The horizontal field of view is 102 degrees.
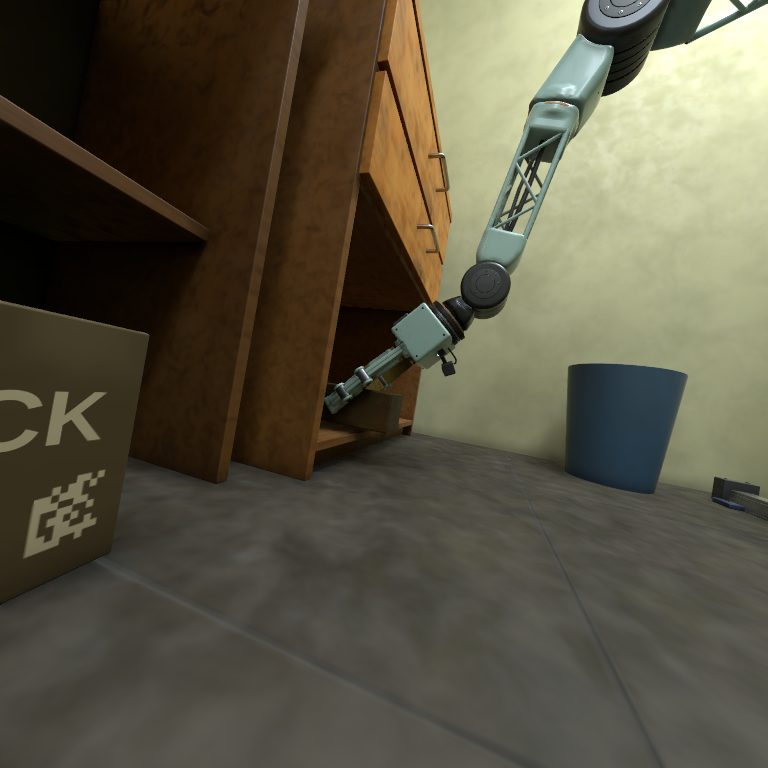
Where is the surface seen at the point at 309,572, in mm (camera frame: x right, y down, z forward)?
(-57, 144, 237)

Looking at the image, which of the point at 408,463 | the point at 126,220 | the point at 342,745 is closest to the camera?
the point at 342,745

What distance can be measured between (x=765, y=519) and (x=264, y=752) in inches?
41.09

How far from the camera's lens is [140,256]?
1.456 feet

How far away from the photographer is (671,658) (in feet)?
0.683

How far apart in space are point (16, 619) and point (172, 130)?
0.569 metres

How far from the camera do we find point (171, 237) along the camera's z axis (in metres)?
0.408

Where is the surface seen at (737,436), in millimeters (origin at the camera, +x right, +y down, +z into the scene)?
(1053, 156, 922)

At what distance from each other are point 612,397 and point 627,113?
104.8 centimetres

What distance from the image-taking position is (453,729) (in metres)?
0.141

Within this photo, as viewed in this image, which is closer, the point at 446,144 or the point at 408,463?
the point at 408,463

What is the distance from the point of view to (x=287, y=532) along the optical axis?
292 millimetres

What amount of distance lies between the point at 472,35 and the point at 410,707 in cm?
194.1

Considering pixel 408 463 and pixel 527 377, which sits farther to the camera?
pixel 527 377

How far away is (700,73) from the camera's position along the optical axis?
1010 millimetres

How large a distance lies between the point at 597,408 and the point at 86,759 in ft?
3.067

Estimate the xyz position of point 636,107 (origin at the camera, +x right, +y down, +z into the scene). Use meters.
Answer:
(0.863, -0.945, 1.058)

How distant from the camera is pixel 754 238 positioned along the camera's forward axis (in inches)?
37.04

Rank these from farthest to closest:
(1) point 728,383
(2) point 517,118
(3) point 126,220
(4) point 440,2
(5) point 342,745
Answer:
(4) point 440,2, (2) point 517,118, (1) point 728,383, (3) point 126,220, (5) point 342,745

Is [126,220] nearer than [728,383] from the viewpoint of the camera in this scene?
Yes

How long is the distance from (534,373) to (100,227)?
115.4 centimetres

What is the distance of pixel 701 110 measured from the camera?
100.2cm

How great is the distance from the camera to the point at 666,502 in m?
0.691
